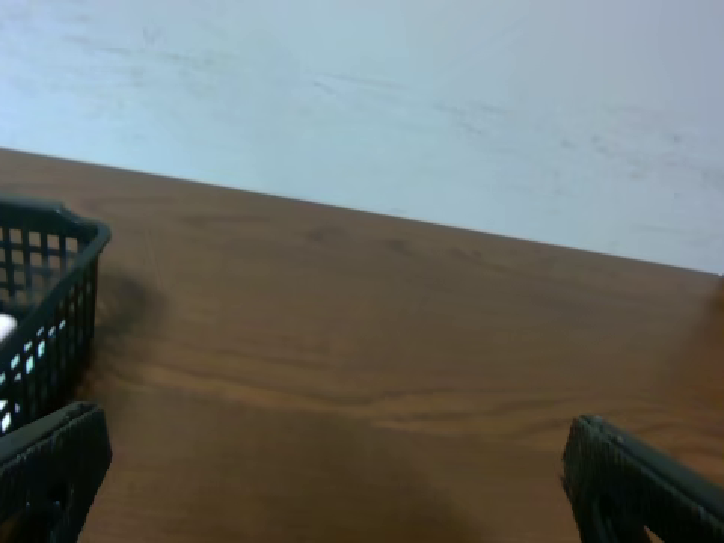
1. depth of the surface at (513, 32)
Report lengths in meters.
0.511
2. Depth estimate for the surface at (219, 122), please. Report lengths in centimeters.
55.3
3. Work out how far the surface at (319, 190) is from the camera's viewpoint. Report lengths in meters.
0.596
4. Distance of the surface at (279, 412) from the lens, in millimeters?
315
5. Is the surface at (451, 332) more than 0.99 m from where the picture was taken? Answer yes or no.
no
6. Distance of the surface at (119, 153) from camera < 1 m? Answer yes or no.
yes
